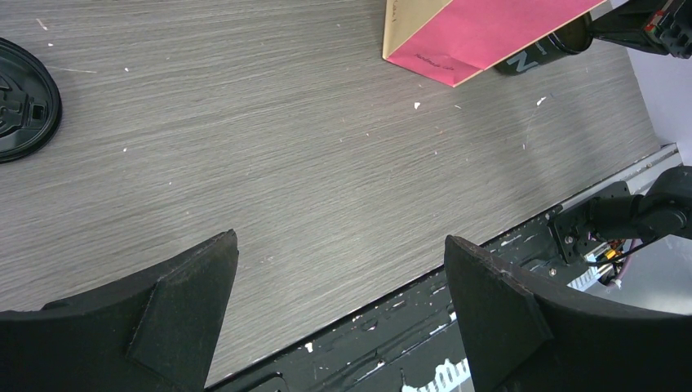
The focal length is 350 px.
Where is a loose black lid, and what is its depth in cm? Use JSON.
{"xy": [20, 98], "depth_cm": 26.4}
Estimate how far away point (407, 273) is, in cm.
39.8
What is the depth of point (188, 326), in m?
0.103
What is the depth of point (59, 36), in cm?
29.2
